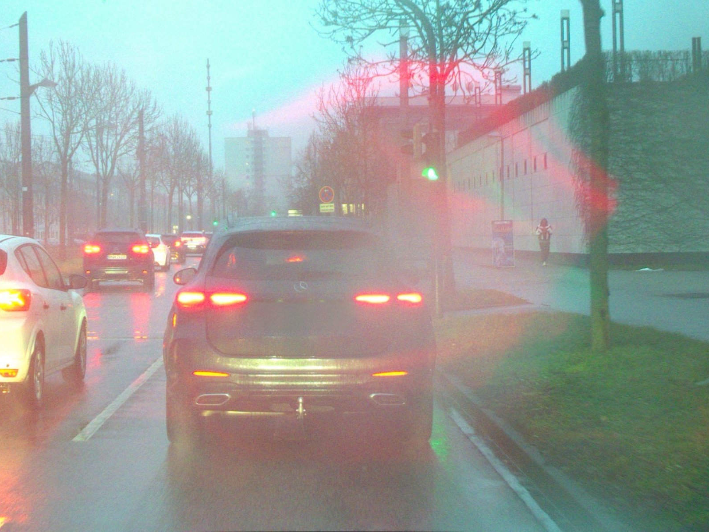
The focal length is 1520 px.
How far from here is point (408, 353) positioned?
31.4 ft

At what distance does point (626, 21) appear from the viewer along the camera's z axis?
14.3 metres

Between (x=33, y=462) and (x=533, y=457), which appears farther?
(x=33, y=462)

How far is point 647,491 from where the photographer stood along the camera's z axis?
8.18 m

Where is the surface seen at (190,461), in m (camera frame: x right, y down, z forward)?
(-1.02, 1.21, 9.48)

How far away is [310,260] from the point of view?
31.5 ft

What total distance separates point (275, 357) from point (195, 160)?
4.38 feet

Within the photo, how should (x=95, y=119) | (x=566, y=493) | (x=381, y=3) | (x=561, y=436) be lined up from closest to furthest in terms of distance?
(x=566, y=493) → (x=561, y=436) → (x=381, y=3) → (x=95, y=119)

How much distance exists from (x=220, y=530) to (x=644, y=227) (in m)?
40.3

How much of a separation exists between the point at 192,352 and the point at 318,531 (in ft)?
4.49

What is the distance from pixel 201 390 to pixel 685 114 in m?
40.9

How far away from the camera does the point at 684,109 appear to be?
4832cm

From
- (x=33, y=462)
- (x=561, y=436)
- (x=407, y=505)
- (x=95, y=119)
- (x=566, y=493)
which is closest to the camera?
(x=566, y=493)

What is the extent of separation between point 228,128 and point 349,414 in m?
1.95

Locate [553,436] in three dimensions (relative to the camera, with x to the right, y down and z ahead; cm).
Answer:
(133, 113, 1020)

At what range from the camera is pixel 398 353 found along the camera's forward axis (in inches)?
378

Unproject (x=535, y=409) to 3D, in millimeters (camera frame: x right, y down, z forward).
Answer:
(1393, 1094, 11704)

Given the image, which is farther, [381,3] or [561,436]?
[381,3]

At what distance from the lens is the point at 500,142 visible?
31.3ft

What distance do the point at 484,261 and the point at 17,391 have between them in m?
4.23

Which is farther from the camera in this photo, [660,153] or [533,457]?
[660,153]

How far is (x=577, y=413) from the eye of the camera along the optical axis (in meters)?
11.2

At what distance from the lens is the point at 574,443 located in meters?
9.87
